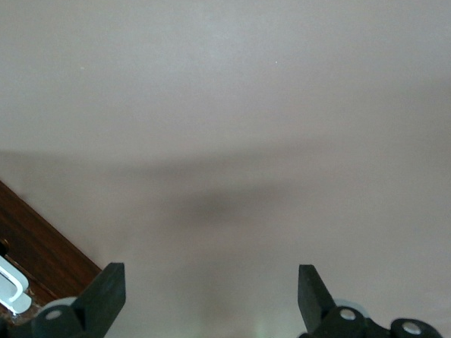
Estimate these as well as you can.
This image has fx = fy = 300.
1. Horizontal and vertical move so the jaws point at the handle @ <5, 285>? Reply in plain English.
Correction is 308 millimeters to the left and 166 millimeters down.
